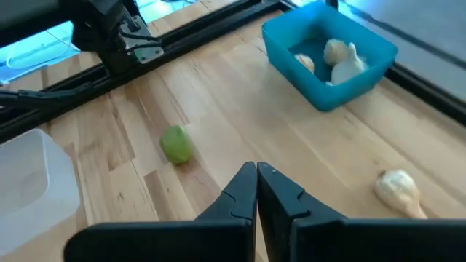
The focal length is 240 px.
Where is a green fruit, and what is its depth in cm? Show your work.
Position in the image: (173, 141)
Edge pixels: (169, 127), (181, 163)
Size in pixels = √((181 - 169)² + (163 - 127)²) = 38 px
Physical size ≈ 5.3 cm
Depth = focal length · physical size / size in pixels = 240 · 5.3 / 38 = 33.5 cm
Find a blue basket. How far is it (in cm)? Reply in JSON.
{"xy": [296, 33], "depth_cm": 44.1}
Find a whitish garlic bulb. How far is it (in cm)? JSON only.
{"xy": [395, 188], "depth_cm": 25.3}
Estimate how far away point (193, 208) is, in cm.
30.5
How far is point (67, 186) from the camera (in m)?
0.32
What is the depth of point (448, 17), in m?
1.73
